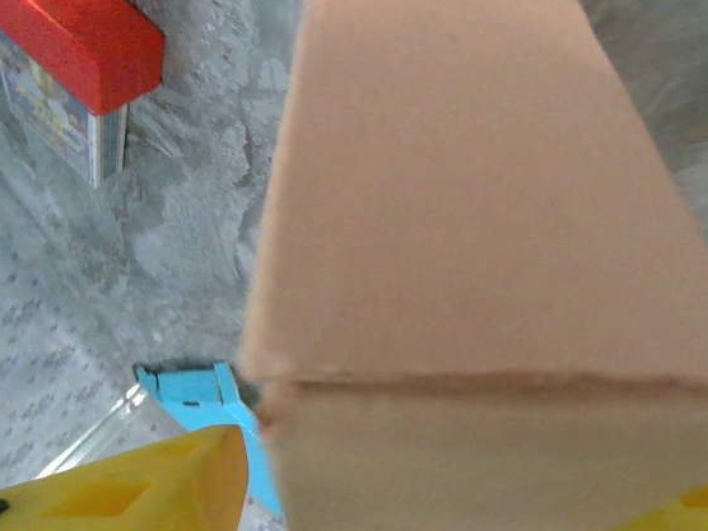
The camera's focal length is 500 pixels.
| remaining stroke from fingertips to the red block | 117 mm |
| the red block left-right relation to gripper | left |
